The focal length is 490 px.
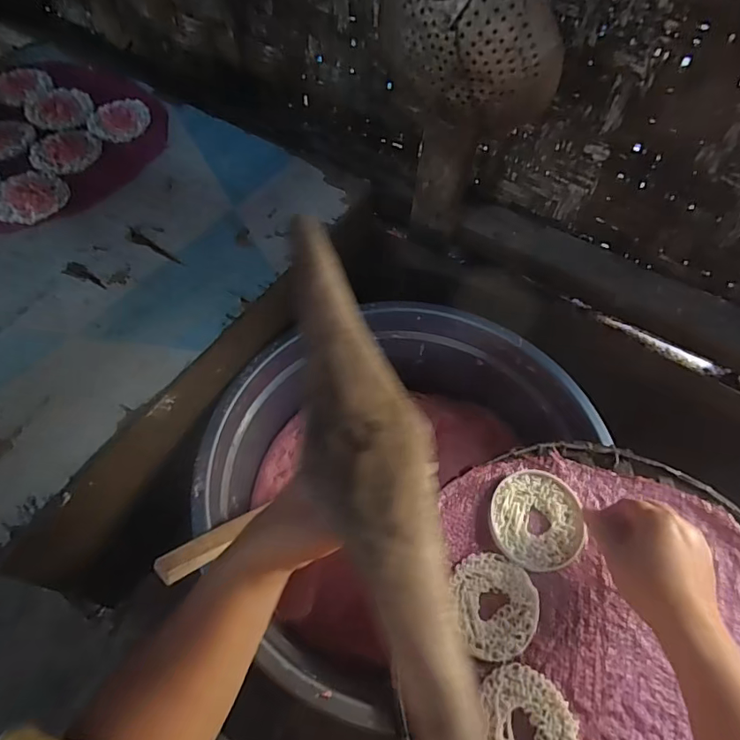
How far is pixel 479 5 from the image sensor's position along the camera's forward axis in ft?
1.297

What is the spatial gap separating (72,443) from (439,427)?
395mm

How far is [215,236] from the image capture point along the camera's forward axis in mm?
540

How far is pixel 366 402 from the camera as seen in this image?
259 mm

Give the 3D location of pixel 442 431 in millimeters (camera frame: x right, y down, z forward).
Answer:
(91, 77, 619)

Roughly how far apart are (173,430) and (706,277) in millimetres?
694

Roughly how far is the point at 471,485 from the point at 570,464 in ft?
0.342

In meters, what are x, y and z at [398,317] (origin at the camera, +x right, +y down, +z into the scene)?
(0.035, -0.064, 0.602)

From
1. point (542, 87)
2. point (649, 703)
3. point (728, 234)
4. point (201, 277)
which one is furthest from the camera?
point (728, 234)

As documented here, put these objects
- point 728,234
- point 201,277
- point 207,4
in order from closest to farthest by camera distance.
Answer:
point 201,277
point 728,234
point 207,4

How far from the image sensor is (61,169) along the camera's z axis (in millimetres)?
580

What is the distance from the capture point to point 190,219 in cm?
55.4

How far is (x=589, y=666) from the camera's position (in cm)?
39.4

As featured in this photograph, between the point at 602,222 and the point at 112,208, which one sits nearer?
the point at 112,208

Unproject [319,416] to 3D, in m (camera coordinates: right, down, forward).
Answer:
(-0.026, 0.024, 0.256)

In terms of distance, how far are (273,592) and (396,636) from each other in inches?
5.76

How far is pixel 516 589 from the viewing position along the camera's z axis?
0.417 metres

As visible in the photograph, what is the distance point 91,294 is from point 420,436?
395 mm

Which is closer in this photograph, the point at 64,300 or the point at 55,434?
the point at 55,434

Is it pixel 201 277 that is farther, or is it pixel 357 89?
pixel 357 89

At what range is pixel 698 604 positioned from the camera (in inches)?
12.89

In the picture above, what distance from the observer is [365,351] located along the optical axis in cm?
27.6

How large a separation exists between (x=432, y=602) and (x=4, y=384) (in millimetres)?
414
